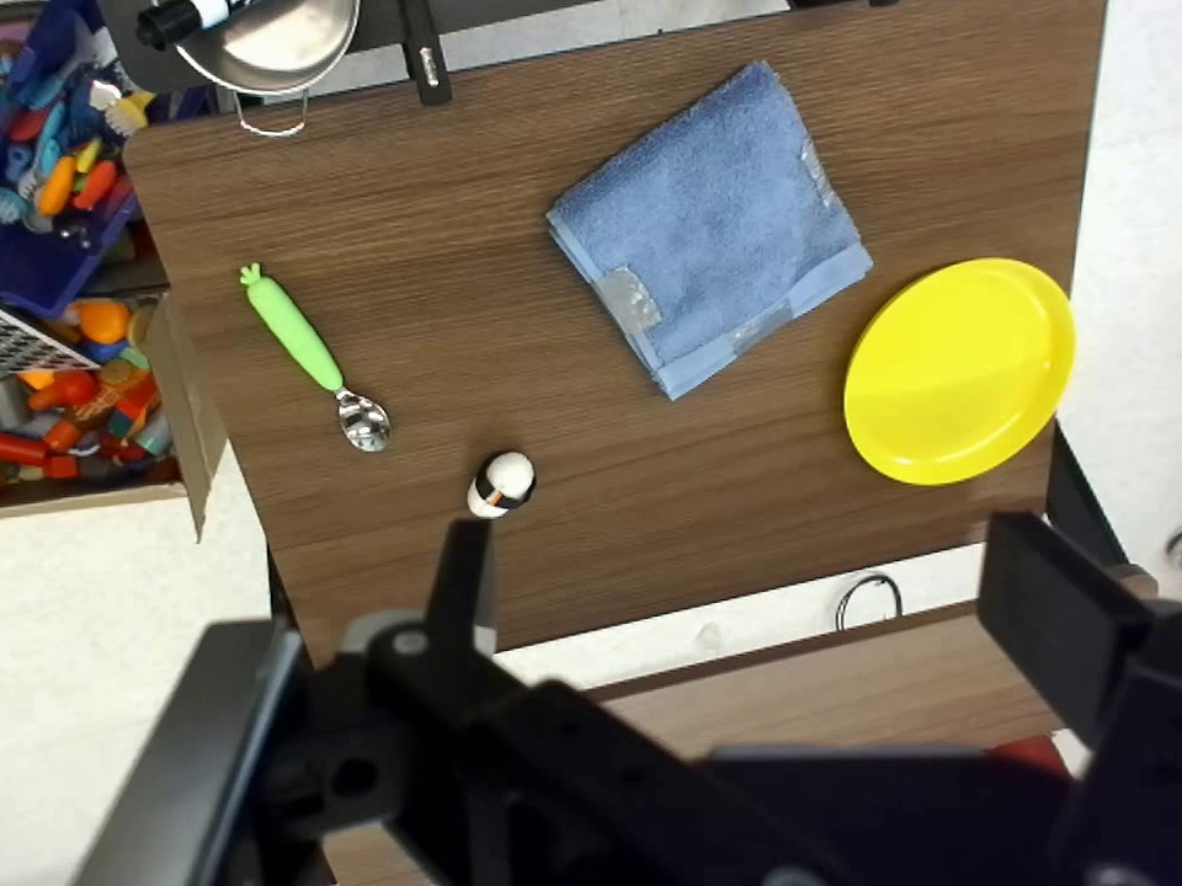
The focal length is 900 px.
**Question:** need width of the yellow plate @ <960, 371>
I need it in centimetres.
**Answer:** 18.4 cm

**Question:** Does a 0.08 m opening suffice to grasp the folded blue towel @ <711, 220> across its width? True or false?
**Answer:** False

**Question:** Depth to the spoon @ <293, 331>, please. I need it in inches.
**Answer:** 22.3 in

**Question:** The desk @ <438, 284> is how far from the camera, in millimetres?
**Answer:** 595 mm

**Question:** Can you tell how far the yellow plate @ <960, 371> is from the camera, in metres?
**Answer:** 0.678 m

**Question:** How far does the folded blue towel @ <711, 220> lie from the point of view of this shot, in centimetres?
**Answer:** 57.2 cm

